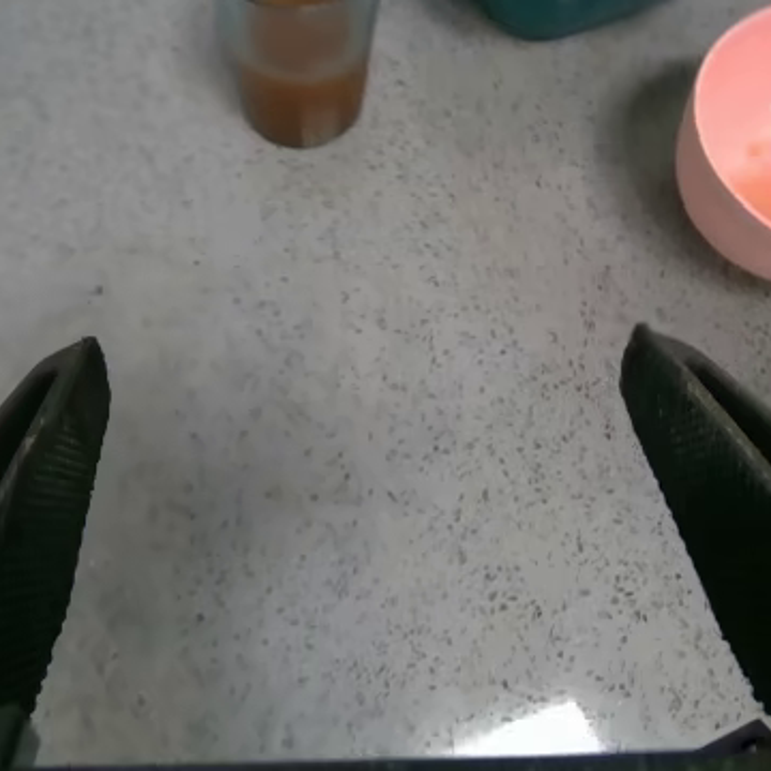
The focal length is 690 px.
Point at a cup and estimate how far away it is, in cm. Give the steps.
Position in the image: (298, 63)
Endpoints: (236, 73), (367, 73)
Size in pixels = 367 - 236 = 131 px
Real size ~ 6.7 cm
Distance = focal length * real size / size in pixels = 690 * 6.7 / 131 = 35.3 cm
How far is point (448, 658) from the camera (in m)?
0.312
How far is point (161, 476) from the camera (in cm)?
33.9
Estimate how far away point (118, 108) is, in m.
0.408
